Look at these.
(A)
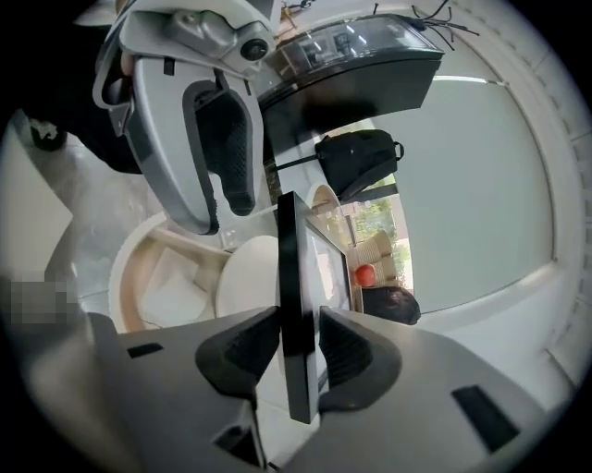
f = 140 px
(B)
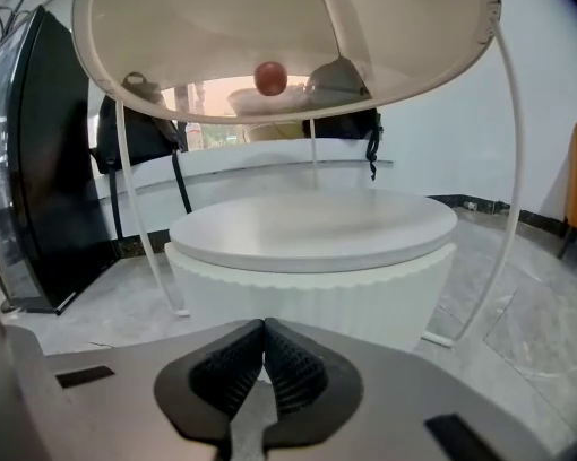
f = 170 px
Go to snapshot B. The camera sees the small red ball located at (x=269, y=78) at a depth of 315 millimeters.
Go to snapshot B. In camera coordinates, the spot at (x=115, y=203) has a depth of 436 millimeters.
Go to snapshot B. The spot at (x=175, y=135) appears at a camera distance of 561 millimeters.
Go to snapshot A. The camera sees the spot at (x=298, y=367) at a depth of 81 millimeters.
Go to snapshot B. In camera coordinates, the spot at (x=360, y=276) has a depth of 113 millimeters.
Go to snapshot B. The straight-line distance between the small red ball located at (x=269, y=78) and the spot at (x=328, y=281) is 433 millimeters.
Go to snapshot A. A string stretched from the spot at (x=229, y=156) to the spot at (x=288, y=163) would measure 701 millimeters.
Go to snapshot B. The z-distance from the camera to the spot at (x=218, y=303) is 124 millimeters.
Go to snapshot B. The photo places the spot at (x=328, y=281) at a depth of 112 millimeters.
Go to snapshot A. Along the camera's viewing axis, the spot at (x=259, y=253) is 445 millimeters out.
